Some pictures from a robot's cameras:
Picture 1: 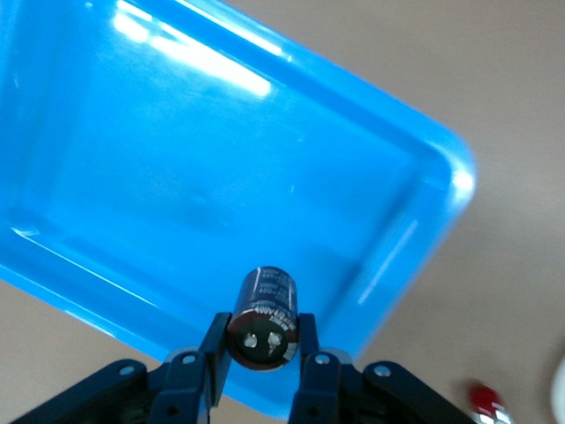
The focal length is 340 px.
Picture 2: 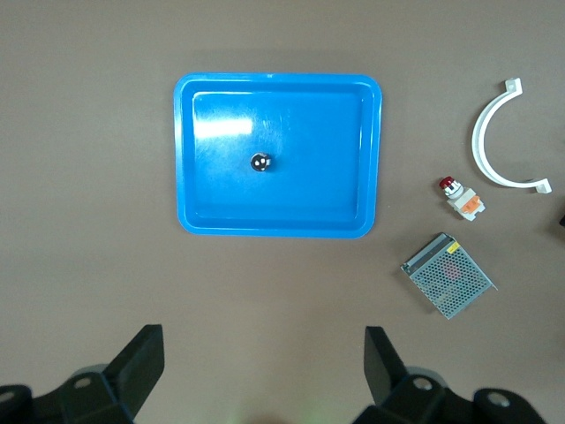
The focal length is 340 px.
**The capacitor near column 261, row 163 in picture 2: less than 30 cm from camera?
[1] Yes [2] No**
2

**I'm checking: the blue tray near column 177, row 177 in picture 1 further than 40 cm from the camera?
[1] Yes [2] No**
2

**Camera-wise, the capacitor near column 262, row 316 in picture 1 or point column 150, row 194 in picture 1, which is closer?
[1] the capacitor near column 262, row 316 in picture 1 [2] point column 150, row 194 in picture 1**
1

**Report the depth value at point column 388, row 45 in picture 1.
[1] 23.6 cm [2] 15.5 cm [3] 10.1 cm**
1

